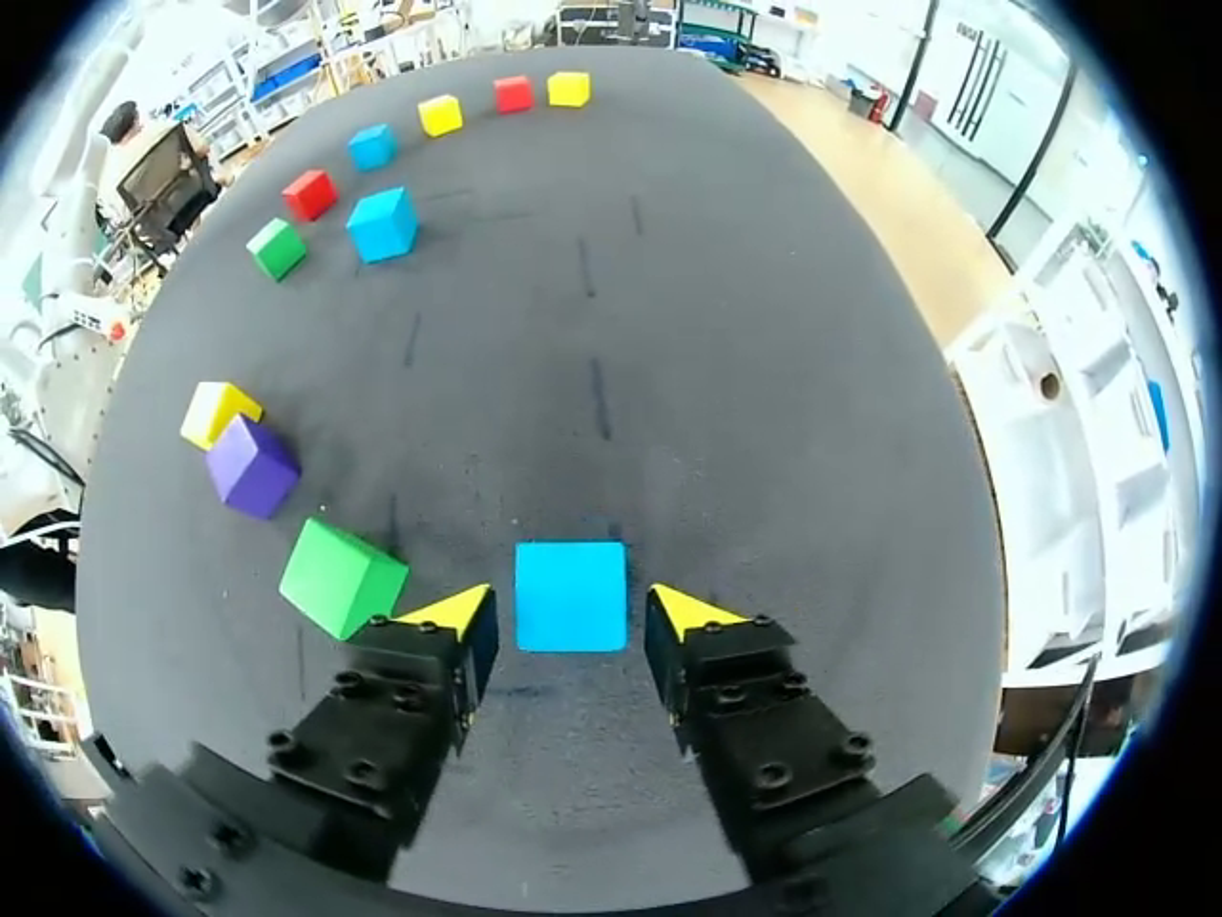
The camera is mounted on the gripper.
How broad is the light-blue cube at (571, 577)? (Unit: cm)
3.0 cm

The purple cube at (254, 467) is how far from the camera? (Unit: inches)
4.7 in

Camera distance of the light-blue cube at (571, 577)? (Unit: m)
0.104 m

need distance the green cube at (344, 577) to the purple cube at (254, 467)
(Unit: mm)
67 mm

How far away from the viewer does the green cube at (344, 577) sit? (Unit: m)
0.102 m

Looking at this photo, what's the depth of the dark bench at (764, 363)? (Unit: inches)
6.5 in

